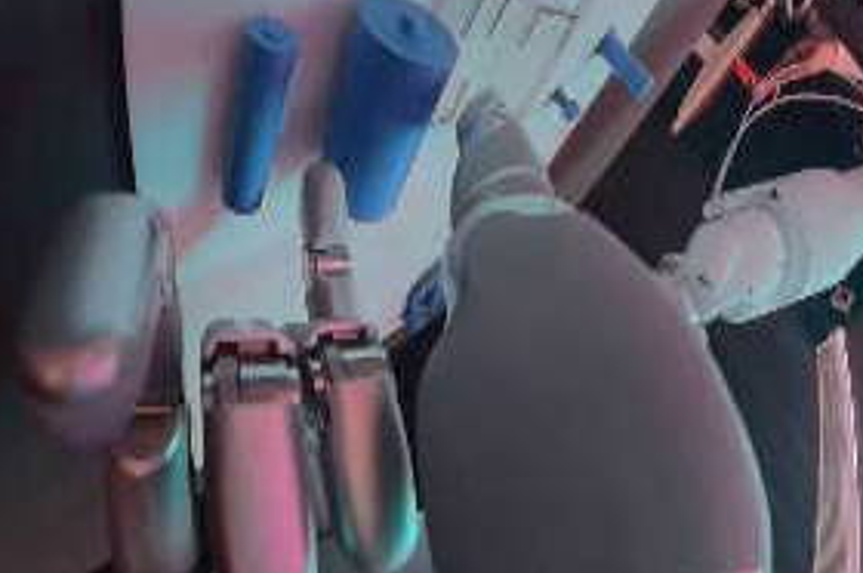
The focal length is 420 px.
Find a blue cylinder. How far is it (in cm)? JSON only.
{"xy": [269, 50], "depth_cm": 9.6}
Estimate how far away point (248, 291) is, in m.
0.18
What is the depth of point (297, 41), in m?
0.10
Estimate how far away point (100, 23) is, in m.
0.07
